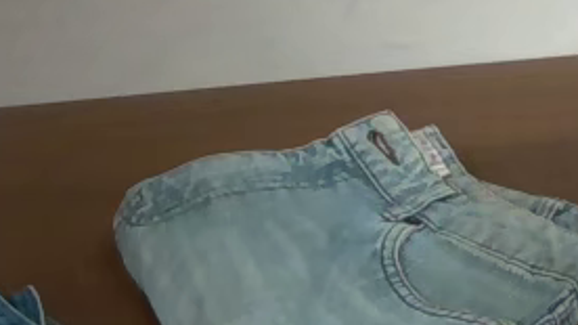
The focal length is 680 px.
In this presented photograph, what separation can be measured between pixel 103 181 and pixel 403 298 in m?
0.297

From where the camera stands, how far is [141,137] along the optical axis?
0.596 meters

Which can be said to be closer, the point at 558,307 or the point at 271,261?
the point at 558,307

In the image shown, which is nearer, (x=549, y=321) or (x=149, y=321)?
(x=549, y=321)

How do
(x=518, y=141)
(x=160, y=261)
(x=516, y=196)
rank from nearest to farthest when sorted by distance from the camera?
(x=160, y=261)
(x=516, y=196)
(x=518, y=141)

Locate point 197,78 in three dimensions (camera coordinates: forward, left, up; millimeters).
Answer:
(662, 81, 77)

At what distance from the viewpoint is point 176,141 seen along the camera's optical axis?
0.579 meters

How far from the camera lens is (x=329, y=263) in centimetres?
34.1

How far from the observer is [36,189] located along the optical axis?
1.814ft

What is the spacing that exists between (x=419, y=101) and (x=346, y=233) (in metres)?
0.228

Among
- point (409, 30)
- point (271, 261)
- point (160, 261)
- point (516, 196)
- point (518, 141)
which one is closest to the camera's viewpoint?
point (271, 261)

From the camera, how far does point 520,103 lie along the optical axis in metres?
0.521

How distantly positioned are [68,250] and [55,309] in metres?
0.060

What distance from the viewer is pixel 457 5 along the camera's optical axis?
1.896 feet

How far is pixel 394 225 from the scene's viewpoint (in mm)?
366

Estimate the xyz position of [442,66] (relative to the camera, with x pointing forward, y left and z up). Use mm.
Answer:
(608, -140, 88)

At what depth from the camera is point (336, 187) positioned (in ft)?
1.304

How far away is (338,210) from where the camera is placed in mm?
378

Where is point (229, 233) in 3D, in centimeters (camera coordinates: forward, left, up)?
(35.7, 2.9, -3.7)

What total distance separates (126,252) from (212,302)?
0.290 feet

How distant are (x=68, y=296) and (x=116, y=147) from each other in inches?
7.31

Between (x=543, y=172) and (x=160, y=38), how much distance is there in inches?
14.70

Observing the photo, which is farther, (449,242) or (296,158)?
(296,158)
